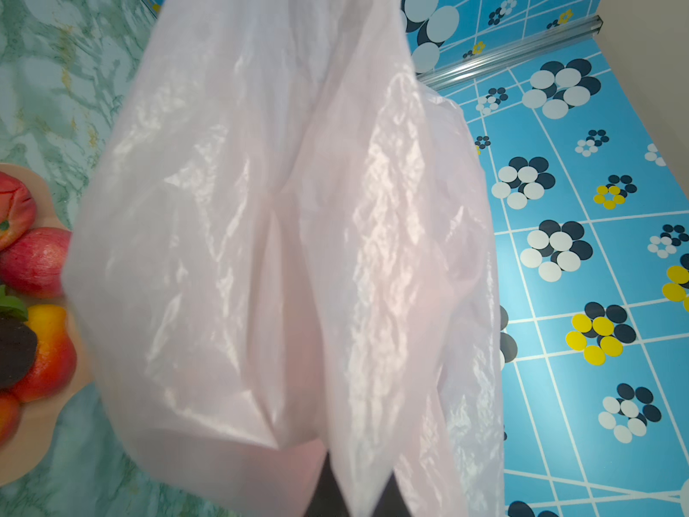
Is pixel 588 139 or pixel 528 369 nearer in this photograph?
pixel 528 369

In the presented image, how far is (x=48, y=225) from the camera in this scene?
293 mm

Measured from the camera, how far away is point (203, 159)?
0.08 meters

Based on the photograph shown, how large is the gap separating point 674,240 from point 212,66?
2.692 feet

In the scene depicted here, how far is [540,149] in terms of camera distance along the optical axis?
0.68m

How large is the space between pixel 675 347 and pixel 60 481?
89.0 centimetres

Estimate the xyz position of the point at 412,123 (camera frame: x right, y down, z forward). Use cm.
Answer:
(1.8, -3.4, 7.5)

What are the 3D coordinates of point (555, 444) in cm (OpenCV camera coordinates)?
(37.0, 30.7, 50.3)

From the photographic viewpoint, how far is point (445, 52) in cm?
74.7

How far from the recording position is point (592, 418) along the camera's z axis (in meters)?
0.50

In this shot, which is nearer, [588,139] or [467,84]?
[588,139]

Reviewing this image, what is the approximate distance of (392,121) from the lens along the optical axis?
0.243 ft

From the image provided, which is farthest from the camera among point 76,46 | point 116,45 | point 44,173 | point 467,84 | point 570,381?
point 467,84

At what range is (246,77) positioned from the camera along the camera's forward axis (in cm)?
9.1

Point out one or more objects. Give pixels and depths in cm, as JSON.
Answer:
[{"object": "bowl", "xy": [28, 451], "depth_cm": 24.1}]

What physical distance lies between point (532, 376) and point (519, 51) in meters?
0.76

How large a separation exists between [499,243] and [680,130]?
0.40 m

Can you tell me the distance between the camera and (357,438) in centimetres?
6.7
